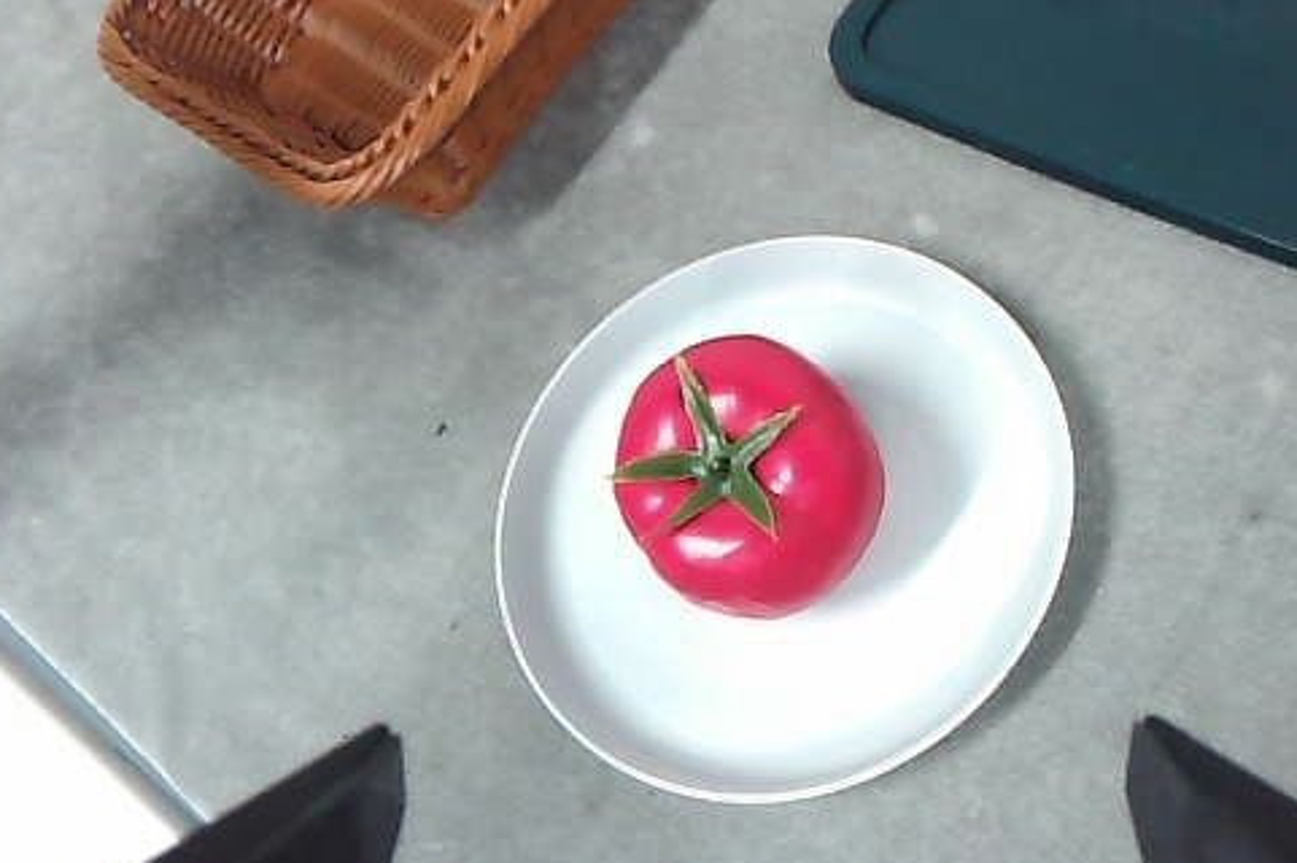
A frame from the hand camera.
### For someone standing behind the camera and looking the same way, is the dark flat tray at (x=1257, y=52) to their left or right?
Right.

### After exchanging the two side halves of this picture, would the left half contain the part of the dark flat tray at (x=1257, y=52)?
Yes.

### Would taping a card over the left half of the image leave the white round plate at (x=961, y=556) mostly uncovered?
Yes.

